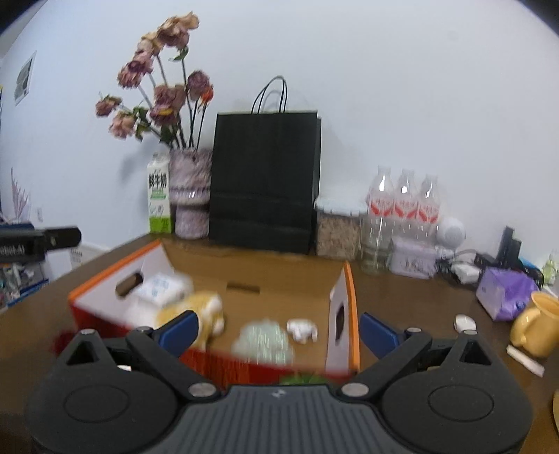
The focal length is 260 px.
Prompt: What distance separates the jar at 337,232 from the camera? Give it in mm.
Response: approximately 579 millimetres

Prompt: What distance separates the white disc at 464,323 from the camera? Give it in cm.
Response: approximately 34.3 centimetres

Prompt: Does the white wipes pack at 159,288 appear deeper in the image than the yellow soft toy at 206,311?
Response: yep

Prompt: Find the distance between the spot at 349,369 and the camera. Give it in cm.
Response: approximately 19.5 centimetres

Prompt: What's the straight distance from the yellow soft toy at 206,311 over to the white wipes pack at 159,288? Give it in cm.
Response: approximately 10.1 centimetres

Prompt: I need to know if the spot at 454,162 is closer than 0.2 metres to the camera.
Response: nope

